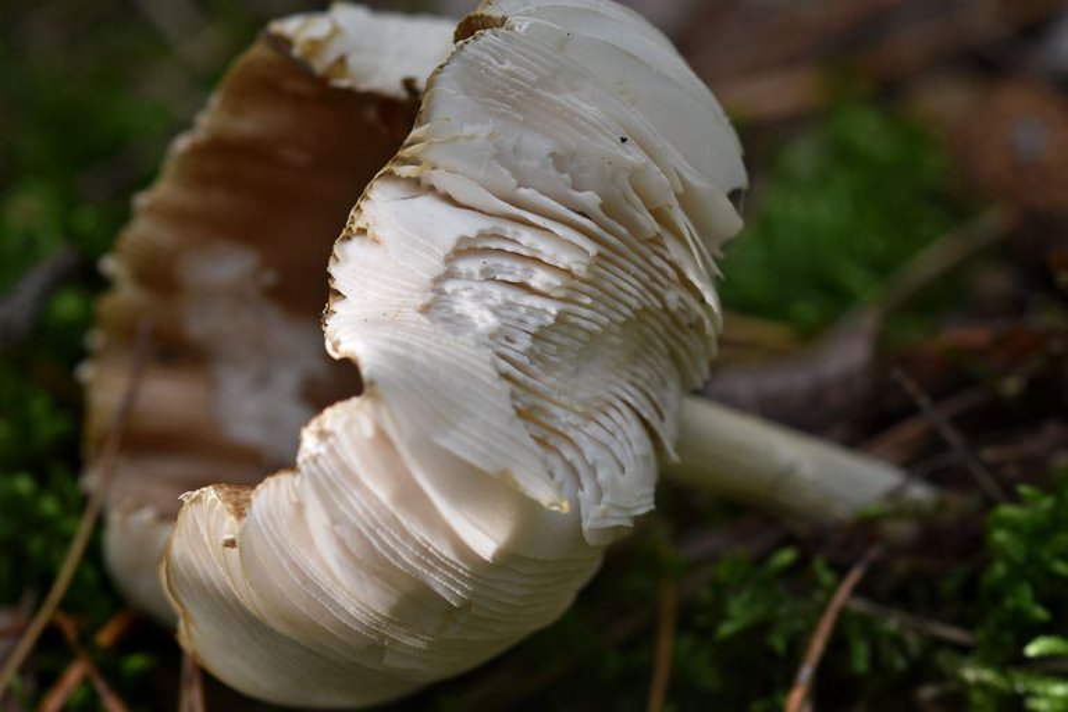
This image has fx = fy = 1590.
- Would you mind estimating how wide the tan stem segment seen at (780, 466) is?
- 1.2 centimetres or so.
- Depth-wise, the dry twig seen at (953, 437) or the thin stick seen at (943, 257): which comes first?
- The dry twig, it seems.
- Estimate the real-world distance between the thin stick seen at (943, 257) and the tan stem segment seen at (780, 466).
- The distance is about 8.1 centimetres.
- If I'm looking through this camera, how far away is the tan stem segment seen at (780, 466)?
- Looks like 23.4 centimetres.
